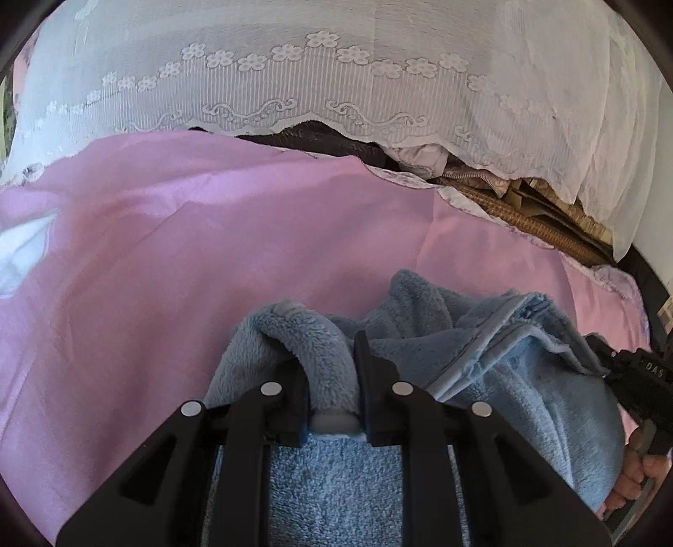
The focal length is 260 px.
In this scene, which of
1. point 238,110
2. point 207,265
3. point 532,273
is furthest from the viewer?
point 238,110

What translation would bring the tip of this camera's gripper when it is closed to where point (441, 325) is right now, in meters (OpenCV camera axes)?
(0.071, -0.002, 0.031)

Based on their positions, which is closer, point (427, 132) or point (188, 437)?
point (188, 437)

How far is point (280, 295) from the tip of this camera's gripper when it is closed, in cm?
7.1

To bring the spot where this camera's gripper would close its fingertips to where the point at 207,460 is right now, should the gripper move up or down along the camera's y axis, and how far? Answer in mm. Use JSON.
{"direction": "down", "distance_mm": 20}

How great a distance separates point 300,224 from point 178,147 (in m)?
0.23

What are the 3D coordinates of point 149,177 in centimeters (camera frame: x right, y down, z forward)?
(-20.9, -11.2, 22.3)

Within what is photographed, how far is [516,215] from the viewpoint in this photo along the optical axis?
42.2 centimetres

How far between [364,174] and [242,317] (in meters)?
0.25

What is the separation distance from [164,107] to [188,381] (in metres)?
0.51

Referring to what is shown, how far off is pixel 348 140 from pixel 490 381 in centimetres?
42.5

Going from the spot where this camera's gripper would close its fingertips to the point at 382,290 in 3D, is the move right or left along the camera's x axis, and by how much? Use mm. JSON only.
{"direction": "right", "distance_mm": 39}

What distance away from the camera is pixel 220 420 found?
6.9 cm

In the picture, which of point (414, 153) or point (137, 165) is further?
point (414, 153)

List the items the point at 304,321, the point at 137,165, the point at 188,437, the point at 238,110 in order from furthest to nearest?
the point at 238,110 > the point at 137,165 > the point at 304,321 > the point at 188,437

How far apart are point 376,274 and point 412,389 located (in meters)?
0.15

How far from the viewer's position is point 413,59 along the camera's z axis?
11.69 inches

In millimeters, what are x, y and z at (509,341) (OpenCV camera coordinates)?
(98, 36, 119)

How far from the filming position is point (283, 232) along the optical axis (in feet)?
0.75

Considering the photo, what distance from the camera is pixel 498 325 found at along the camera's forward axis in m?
0.12

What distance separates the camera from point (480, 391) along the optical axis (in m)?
0.12

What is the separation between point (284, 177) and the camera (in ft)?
0.92

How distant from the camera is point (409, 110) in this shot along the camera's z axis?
1.174 feet

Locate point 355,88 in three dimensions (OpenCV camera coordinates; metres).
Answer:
(0.034, -0.313, 0.350)

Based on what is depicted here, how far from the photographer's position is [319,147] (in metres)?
0.42

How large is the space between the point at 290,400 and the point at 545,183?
568 mm

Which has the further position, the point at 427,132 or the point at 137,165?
the point at 427,132
